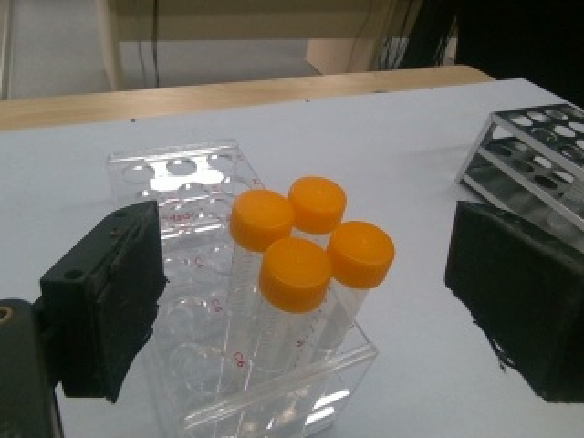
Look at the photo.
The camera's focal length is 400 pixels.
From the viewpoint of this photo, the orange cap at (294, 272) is 4 inches away.
